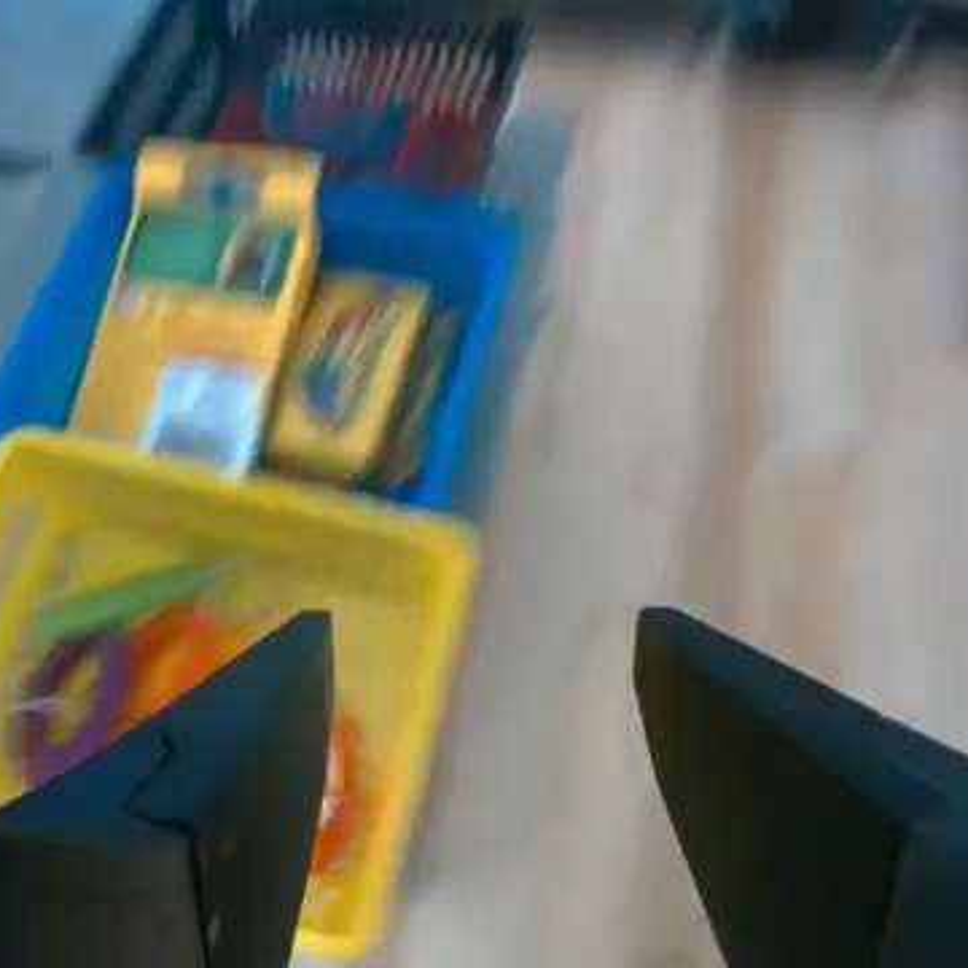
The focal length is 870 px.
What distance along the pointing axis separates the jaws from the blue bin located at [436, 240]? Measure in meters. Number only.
0.210
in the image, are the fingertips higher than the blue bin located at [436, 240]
Nope
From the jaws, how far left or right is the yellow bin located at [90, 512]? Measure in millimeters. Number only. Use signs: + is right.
-119
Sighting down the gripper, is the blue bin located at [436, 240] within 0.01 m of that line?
Nope
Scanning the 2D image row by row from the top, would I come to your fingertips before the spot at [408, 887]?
Yep
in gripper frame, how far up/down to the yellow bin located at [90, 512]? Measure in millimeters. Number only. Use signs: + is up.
-50
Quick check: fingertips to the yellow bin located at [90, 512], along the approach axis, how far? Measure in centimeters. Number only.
17.5
